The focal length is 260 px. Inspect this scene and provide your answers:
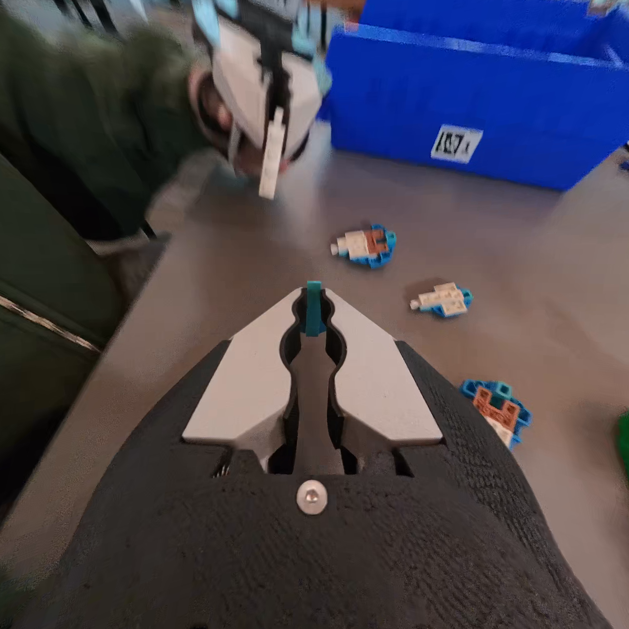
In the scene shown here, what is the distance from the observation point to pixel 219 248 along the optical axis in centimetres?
22.8

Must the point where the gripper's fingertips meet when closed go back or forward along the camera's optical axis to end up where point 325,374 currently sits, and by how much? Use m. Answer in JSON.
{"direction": "forward", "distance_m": 0.024}

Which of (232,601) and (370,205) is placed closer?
(232,601)

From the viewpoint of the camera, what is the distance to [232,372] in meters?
0.083

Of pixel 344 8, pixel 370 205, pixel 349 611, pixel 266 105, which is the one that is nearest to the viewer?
pixel 349 611

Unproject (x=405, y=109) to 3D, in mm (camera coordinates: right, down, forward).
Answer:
(88, -199, 256)

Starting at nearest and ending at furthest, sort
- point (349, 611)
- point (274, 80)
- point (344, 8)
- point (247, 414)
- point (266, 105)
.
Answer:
point (349, 611) → point (247, 414) → point (266, 105) → point (274, 80) → point (344, 8)

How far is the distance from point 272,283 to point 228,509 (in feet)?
0.576

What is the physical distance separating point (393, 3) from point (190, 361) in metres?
0.484

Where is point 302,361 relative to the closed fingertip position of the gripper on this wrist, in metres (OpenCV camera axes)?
(-0.008, 0.046, 0.028)

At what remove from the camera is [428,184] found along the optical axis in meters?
0.284

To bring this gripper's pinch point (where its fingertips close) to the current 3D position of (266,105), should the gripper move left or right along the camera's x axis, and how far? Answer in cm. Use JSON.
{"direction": "left", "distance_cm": 2.4}

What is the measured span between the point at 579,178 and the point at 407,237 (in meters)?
0.198

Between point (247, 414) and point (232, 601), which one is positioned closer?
point (232, 601)

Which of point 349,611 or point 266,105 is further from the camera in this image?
point 266,105

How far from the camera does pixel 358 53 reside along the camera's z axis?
22.6cm

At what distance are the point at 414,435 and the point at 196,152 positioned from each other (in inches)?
12.86

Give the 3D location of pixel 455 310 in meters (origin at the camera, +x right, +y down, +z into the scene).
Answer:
(0.104, -0.003, 0.195)

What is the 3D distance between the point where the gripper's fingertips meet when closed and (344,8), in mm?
561

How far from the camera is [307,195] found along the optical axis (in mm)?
268

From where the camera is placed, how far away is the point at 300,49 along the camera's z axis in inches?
7.25

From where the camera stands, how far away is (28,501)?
0.449 ft

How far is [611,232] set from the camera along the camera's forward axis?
25.7 centimetres

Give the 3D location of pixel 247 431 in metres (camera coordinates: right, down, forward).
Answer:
(-0.017, 0.029, 0.066)

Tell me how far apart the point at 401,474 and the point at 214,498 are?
0.041 metres

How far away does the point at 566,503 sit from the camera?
0.147m

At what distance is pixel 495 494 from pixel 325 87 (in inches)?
8.81
